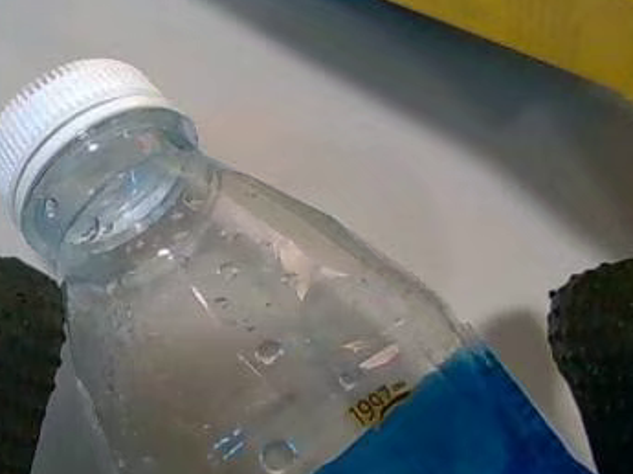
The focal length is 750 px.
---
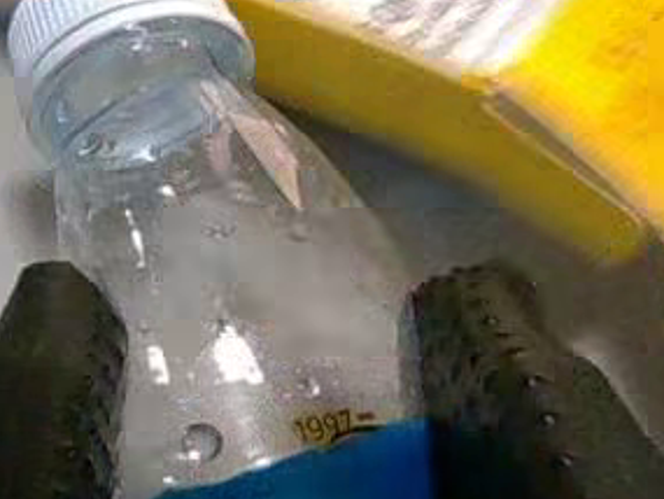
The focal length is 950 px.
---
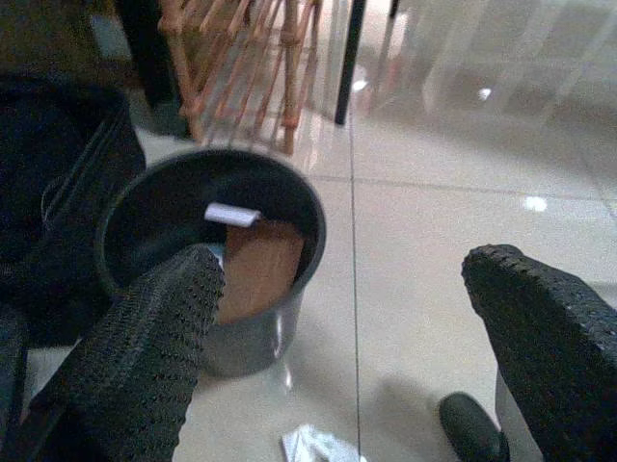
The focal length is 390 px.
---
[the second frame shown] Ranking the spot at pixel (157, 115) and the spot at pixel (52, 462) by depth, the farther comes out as the spot at pixel (157, 115).
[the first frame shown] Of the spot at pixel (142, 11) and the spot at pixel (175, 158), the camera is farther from the spot at pixel (142, 11).
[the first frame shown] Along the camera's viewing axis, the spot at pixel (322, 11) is 6.5 inches out.
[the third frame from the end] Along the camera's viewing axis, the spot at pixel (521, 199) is 5.6 inches out.
